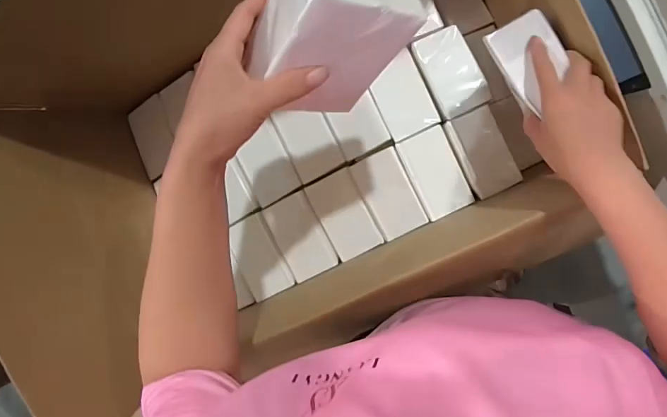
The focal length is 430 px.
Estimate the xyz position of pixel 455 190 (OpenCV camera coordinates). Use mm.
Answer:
(166, -25, 575)

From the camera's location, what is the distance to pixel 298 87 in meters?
0.296

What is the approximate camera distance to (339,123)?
1.932 feet

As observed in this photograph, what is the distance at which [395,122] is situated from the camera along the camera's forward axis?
0.574 metres

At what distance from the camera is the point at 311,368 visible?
0.975ft

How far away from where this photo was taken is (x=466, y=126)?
54.4cm

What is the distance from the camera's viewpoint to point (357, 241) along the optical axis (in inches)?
24.00

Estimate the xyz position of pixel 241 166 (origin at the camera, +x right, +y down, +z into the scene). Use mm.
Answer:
(-136, -61, 622)

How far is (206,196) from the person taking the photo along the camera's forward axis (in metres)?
0.306

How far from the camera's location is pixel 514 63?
1.279 ft

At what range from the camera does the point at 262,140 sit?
2.007 ft

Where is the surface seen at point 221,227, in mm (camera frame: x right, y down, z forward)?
(-90, 14, 336)

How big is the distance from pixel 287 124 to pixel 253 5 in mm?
542
